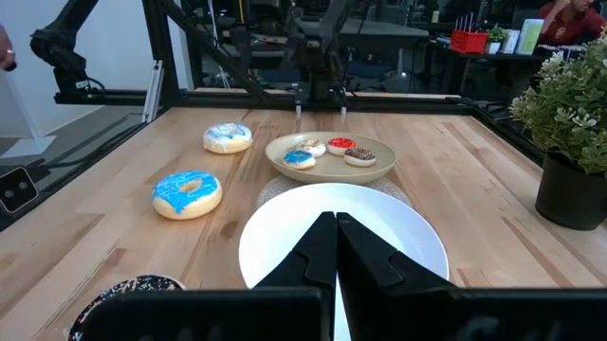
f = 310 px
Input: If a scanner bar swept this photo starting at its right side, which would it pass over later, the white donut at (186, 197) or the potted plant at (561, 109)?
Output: the white donut
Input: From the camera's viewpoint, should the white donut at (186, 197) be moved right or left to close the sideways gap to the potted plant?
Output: right
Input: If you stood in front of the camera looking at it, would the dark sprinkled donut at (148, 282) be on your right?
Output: yes
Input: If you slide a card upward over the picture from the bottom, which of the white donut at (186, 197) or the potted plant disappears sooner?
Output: the white donut
